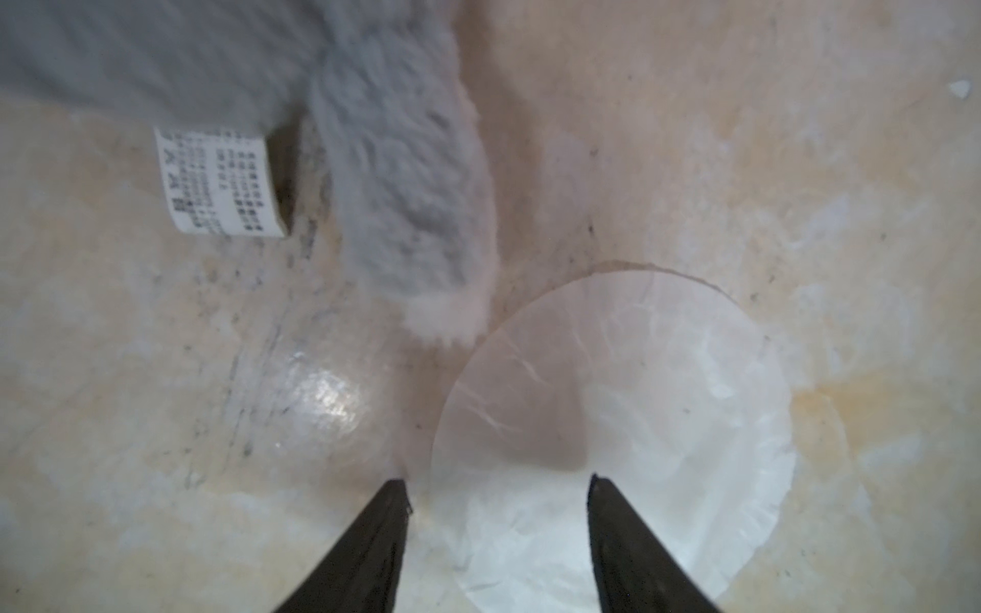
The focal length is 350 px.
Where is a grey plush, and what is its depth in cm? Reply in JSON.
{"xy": [403, 185], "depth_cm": 5.4}
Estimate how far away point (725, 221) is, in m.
0.101
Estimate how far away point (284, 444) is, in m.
0.096
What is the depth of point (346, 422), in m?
0.097
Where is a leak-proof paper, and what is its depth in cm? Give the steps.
Location: (616, 392)
Edges: (435, 441), (792, 441)
Span in pixels = 792 - 435 = 357 px
True span: about 11.6 cm
Distance = focal length * true span / span in pixels = 350 * 11.6 / 357 = 11.4 cm
